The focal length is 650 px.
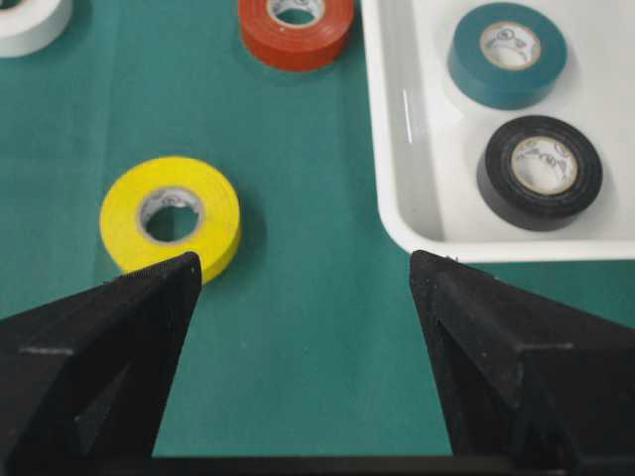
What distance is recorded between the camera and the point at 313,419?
316 millimetres

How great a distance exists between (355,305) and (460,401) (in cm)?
21.9

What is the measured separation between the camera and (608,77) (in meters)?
0.407

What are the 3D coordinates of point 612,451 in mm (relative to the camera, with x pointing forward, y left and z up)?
(77, -36, -25)

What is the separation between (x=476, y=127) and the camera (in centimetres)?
38.9

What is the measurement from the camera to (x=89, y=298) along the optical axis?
0.375ft

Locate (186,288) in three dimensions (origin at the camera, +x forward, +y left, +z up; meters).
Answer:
(0.143, 0.028, -0.009)

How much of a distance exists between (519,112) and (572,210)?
0.262 feet

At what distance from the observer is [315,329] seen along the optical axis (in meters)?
0.334

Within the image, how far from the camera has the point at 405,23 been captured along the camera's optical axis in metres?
0.418

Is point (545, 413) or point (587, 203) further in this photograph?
point (587, 203)

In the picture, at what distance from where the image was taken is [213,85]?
394mm

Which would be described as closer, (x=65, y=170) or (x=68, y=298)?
(x=68, y=298)

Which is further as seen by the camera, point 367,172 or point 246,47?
point 246,47

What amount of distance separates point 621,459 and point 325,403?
249 mm

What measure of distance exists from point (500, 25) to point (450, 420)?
327 millimetres

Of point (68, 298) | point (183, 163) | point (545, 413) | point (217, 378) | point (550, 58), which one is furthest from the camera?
point (550, 58)

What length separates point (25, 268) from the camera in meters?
0.342

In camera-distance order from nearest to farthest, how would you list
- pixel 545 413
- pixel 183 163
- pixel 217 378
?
1. pixel 545 413
2. pixel 217 378
3. pixel 183 163

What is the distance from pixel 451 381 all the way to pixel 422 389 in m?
0.206

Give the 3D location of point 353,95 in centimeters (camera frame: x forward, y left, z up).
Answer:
(39.6, -2.5, 9.4)

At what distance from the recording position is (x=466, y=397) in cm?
12.2

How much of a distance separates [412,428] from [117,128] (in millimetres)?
237
